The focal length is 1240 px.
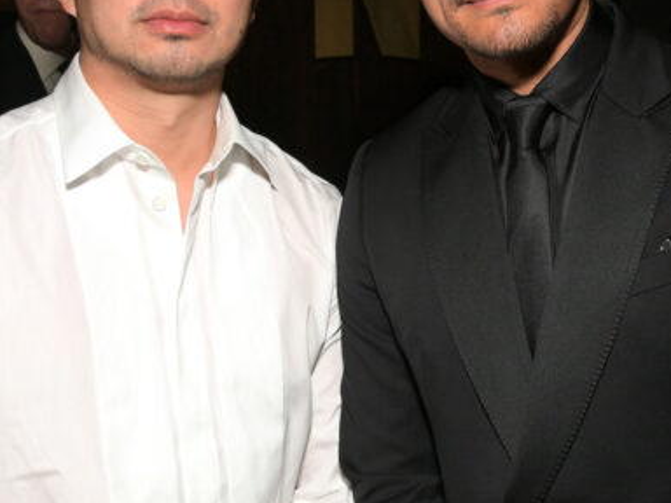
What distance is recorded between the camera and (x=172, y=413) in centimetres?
167

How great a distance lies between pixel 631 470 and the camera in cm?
158

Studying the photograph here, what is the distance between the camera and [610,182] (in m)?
1.61

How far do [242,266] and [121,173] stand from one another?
21 cm

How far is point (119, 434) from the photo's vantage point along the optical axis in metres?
1.64

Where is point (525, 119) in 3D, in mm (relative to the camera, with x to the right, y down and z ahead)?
(267, -185, 1756)

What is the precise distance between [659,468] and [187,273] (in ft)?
2.26

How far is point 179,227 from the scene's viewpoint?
5.72 feet

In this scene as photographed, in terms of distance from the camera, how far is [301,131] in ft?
16.6

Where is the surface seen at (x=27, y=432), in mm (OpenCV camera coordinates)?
(-400, 235, 1612)

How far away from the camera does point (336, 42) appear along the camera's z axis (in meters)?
4.96

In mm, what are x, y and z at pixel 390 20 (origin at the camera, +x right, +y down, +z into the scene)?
(219, -914, 4959)

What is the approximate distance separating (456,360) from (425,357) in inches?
2.0

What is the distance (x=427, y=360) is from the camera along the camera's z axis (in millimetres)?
1713

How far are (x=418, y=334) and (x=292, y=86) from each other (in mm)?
3443

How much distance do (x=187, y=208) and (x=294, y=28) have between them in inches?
131

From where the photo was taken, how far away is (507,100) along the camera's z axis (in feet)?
5.87

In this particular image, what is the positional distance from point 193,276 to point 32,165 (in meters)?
0.27
